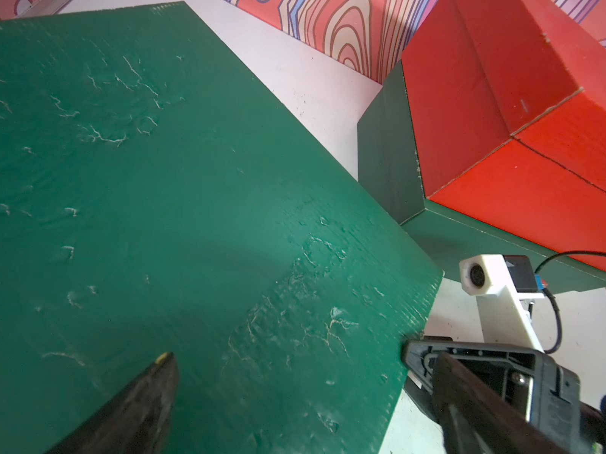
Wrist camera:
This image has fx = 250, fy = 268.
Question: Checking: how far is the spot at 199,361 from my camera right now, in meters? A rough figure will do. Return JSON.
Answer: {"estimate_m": 0.14}

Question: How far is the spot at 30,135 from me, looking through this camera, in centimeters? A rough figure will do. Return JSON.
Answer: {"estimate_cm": 14}

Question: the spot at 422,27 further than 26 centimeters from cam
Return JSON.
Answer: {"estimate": true}

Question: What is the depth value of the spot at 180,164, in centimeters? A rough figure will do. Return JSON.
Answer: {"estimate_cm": 17}

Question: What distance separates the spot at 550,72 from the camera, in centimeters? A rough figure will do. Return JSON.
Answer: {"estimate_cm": 17}

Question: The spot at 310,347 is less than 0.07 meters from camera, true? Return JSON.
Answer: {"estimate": false}

